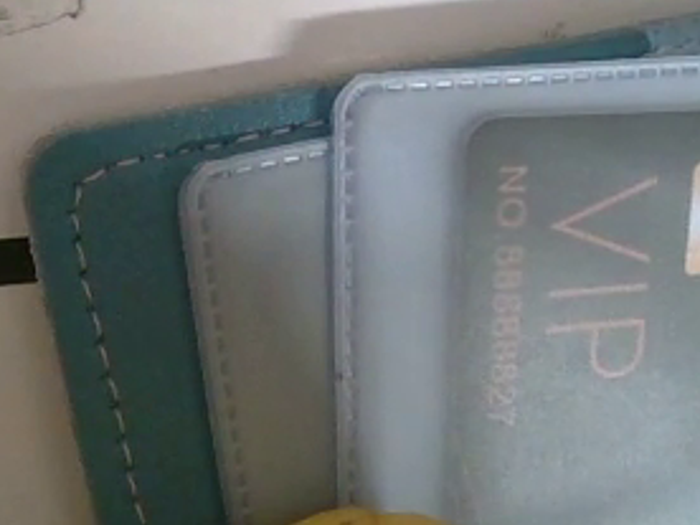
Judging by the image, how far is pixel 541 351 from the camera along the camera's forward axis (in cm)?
9.6

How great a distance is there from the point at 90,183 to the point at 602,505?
0.060 metres

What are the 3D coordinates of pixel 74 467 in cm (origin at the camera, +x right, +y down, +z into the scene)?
(-2.4, 1.8, 9.0)

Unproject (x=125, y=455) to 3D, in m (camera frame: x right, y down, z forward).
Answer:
(-0.019, 0.017, 0.088)

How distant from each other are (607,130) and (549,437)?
0.030 metres

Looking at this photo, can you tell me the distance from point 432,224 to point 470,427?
0.068 ft

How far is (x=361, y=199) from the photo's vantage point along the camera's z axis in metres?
0.087

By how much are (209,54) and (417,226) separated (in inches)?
0.92

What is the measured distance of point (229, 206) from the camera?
0.276 ft

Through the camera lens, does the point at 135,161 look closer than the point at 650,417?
Yes

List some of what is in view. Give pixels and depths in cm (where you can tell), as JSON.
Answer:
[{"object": "cloudy clear sleeve", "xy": [399, 292]}, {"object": "wallet", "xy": [120, 318], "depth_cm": 8.5}]

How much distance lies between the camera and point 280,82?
0.284ft

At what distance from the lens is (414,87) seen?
0.085m

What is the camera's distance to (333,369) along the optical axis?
0.091m

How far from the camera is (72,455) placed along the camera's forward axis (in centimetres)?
9.0

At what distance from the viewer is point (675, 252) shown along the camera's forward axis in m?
0.098
